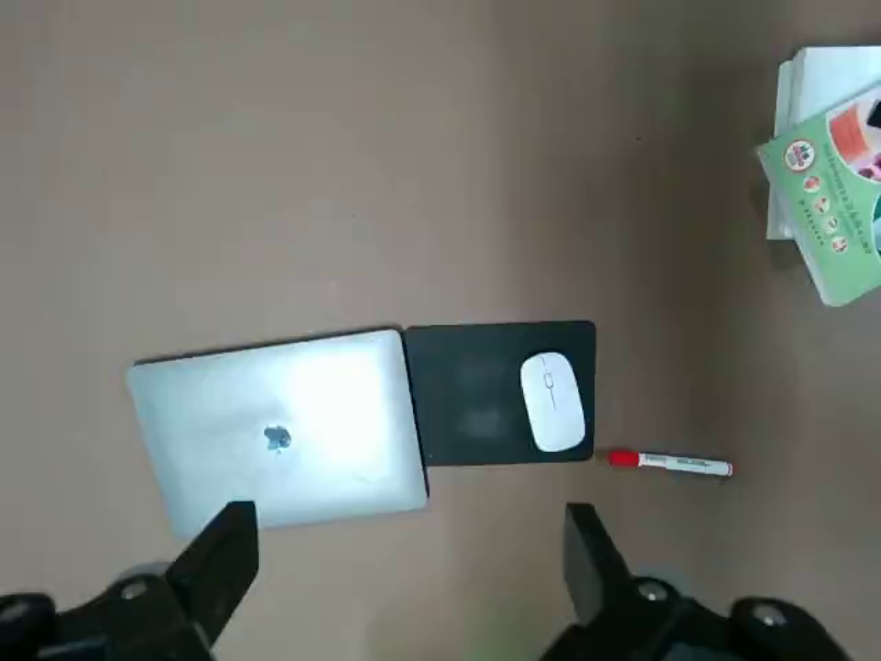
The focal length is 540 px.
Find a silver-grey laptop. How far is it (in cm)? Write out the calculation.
Pixel: (300, 427)
Edge pixels: (149, 454), (414, 417)
Size in the image = sqrt((414 - 149)^2 + (454 - 417)^2) = 268 px
True size ≈ 30.3 cm
Distance = focal length * true size / size in the image = 540 * 30.3 / 268 = 61.1 cm
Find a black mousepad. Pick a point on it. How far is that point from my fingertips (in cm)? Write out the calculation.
Where the fingertips would meet: at (414, 511), depth ≈ 15.6 cm
Black mousepad: at (472, 419), depth ≈ 59.8 cm
Forward = object depth - fingertip depth = 59.8 - 15.6 = 44.2 cm
Right of the fingertips ≈ 4.2 cm
Down from the fingertips ≈ 4.0 cm
Straight-line distance = sqrt(forward^2 + right^2 + down^2) = sqrt(44.2^2 + 4.2^2 + 4.0^2) = 44.6 cm
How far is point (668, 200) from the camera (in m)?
0.554
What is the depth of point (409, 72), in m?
0.529
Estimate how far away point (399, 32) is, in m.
0.522
